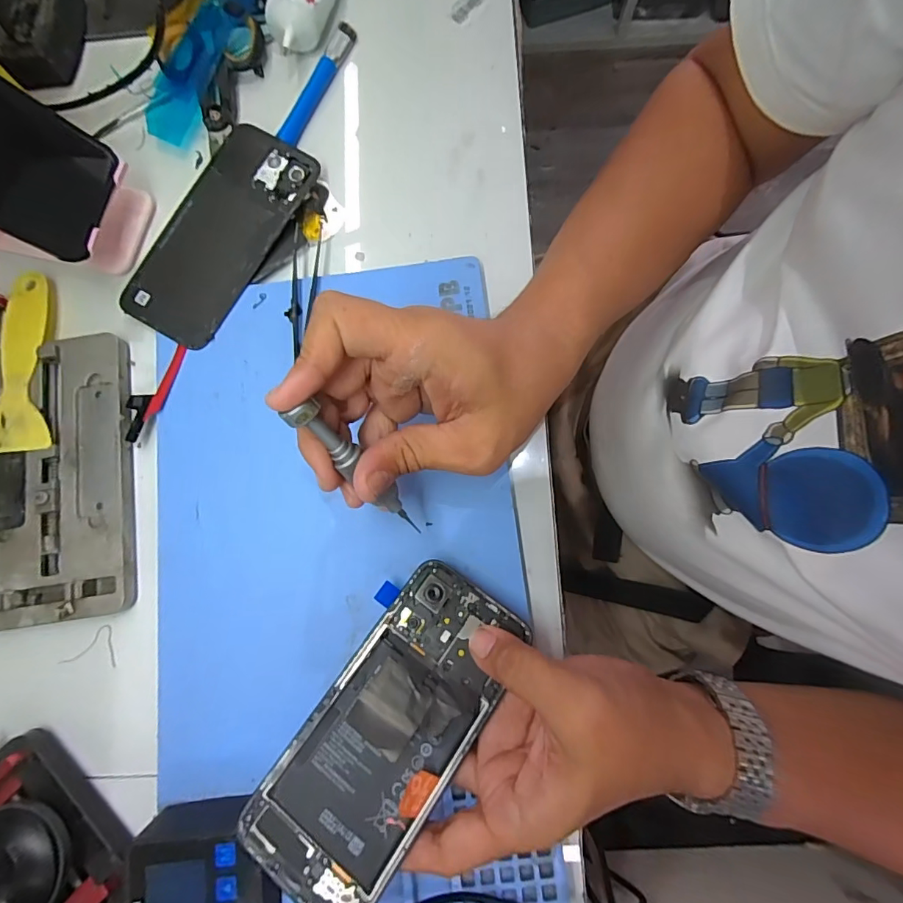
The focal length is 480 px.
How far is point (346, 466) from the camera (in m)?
0.239
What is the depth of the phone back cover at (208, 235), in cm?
32.9
